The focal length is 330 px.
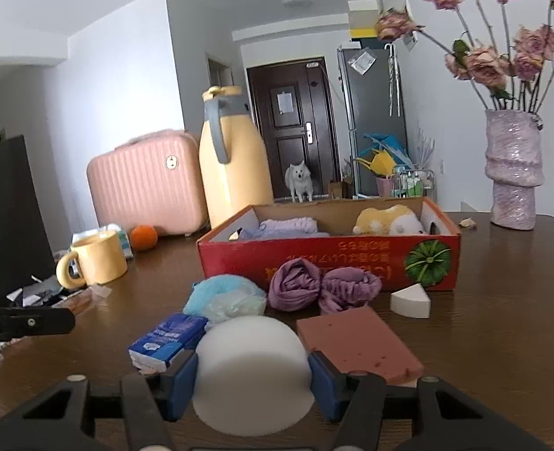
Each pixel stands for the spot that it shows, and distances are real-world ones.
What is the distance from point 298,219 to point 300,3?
12.997 feet

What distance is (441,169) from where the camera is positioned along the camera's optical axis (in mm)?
1838

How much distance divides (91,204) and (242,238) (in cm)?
339.8

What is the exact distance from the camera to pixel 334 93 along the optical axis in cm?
448.0

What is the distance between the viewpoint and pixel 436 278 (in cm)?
35.1

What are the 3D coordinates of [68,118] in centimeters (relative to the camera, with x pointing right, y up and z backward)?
(-224.3, 128.6, -300.2)

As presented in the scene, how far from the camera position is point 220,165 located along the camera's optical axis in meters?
0.618

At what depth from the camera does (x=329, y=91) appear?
452.0 centimetres

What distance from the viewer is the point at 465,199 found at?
1.439m

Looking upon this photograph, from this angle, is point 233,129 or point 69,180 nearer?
point 233,129

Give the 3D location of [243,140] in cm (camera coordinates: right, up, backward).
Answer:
(-6.2, 16.4, -61.8)

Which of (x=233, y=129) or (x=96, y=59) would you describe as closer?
(x=233, y=129)

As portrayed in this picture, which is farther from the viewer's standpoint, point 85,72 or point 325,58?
point 325,58

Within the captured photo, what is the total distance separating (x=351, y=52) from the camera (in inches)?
109.61

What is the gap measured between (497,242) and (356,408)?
56.2 cm

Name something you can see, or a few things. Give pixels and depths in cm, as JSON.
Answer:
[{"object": "yellow mug", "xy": [95, 259], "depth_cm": 50.7}, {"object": "blue tissue pack", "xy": [168, 341], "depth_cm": 27.6}, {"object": "pink sponge block", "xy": [354, 345], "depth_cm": 23.3}, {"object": "purple cloth", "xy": [287, 226], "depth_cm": 55.3}, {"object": "pink case", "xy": [146, 184], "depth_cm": 70.6}, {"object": "yellow plush toy", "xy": [385, 221], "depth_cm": 51.4}]

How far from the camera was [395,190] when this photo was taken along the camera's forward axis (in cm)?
230.8

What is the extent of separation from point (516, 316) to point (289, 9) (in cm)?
439.2
